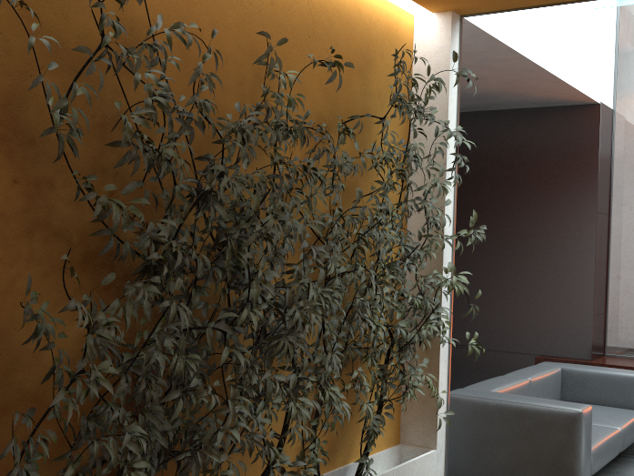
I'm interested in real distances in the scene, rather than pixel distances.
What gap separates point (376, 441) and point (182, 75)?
2.42 metres

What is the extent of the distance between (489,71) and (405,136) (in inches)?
71.3

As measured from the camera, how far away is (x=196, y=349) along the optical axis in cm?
314

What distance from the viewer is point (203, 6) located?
3.39 metres

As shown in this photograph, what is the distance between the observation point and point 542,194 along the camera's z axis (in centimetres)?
765

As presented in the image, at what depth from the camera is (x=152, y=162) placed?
2.77 metres

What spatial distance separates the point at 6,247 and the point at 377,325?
6.56 feet

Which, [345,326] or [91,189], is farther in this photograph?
[345,326]

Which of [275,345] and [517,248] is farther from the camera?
[517,248]

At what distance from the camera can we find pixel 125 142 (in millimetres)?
2616

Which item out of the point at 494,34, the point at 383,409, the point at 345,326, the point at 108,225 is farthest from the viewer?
the point at 494,34

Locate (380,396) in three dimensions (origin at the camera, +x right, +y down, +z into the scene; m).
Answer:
(0.36, 0.88, 4.47)

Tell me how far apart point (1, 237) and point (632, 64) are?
21.8 ft

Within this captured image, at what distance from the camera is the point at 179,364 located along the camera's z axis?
107 inches

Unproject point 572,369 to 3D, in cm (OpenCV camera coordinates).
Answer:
(209, 108, 645)

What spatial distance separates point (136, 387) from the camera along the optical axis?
2.90 m

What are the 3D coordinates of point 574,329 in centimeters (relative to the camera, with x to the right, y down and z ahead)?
(242, 86, 743)

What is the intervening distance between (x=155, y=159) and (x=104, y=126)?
34 centimetres

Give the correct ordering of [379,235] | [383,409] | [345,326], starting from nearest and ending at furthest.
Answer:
[345,326] < [379,235] < [383,409]

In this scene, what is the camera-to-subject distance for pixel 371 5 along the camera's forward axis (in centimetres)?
448

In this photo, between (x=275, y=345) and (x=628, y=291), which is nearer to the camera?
(x=275, y=345)

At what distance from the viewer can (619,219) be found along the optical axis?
302 inches

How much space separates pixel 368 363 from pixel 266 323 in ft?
3.19
